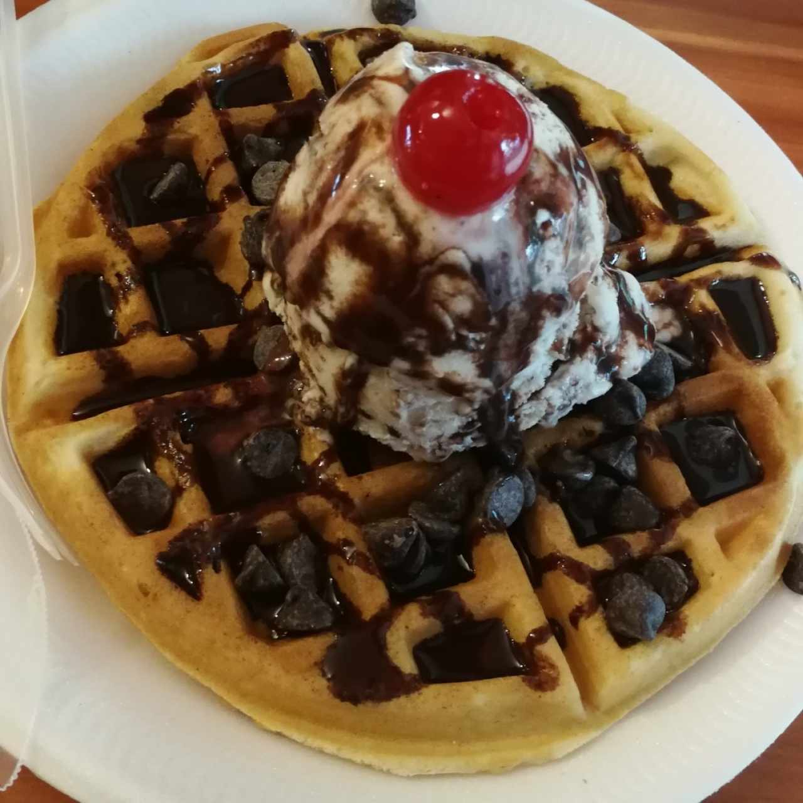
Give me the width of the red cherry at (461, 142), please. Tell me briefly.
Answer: About 0.8 in.
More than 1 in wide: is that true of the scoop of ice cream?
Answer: Yes.
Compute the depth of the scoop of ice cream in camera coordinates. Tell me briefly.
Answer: Somewhere near 7.8 in.
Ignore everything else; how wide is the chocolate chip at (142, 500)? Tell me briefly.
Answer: Just about 0.4 in.
